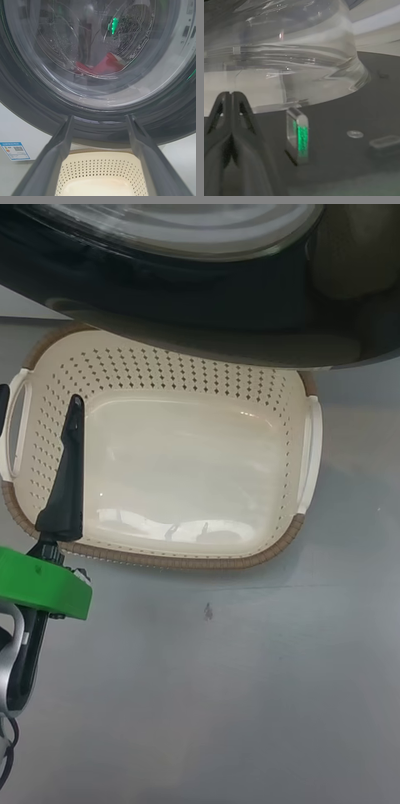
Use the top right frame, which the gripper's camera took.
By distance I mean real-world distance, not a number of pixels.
(1) Straight-line distance, pixel <397, 0> to pixel <392, 40>? Roughly is fine.
Solution: 130 millimeters.
(2) Can you tell if pixel <386, 35> is closer to the camera than pixel <397, 0>? True or false?
Solution: False.
(3) Tell me the distance from the viewpoint to pixel <392, 40>. Roughly is fine.
Solution: 429 millimeters.
